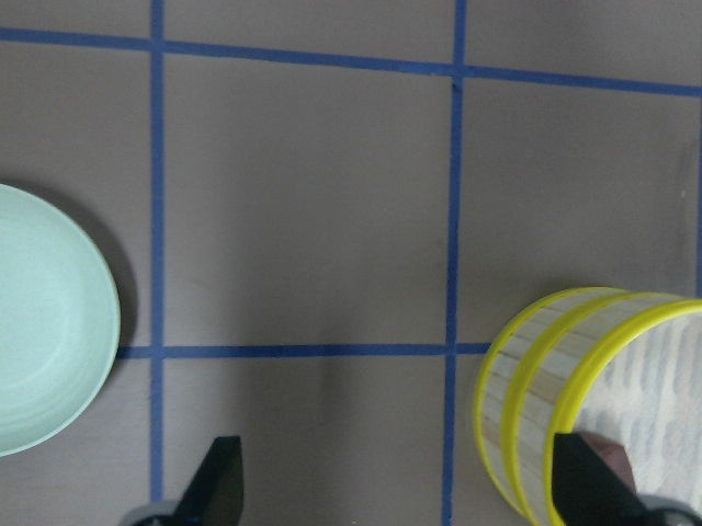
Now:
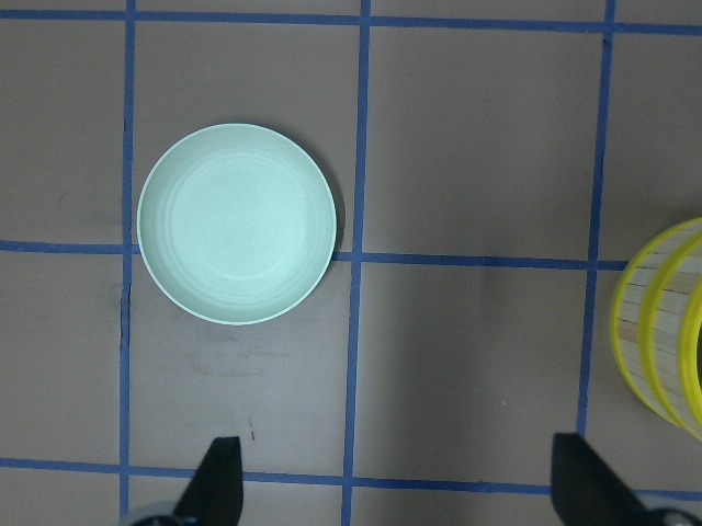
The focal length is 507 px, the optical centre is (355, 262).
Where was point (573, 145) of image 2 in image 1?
[423, 207]
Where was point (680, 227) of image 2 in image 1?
[545, 302]
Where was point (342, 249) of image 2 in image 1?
[136, 343]
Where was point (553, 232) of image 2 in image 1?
[404, 311]
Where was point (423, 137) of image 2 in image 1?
[242, 197]
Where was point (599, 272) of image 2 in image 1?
[458, 357]
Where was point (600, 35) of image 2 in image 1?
[449, 79]
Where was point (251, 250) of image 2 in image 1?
[4, 350]
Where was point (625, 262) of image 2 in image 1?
[487, 344]
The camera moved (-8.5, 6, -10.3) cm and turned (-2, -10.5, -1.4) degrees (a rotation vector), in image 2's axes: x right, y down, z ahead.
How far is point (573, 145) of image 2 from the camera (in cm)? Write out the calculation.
Same point in image 1: (423, 207)
Lens distortion: small
Without the rotation = (423, 207) rotated by (2, 10.5, 1.4) degrees = (523, 189)
Disparity in x = 523 − 573 = -50 px
Pixels from centre = 523 − 355 = 168 px
Depth = (focal length × move right − pixels from centre × move ahead) ÷ disparity = (507 × (-8.5) − 168 × (-10.3)) ÷ (-50) = (-4309.5 − (-1730.4)) ÷ (-50) = -2579.1 ÷ (-50) = 51.6 cm
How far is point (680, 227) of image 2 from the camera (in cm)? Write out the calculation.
Same point in image 1: (545, 302)
Lens distortion: small
Without the rotation = (545, 302) rotated by (2, 10.5, 1.4) degrees = (659, 293)
Disparity in y = 293 − 227 = 66 px
Pixels from centre = 293 − 262 = 31 px
Depth = (focal length × move down − pixels from centre × move ahead) ÷ disparity = (507 × 6 − 31 × (-10.3)) ÷ 66 = (3042 − (-319.3)) ÷ 66 = 3361.3 ÷ 66 = 50.9 cm
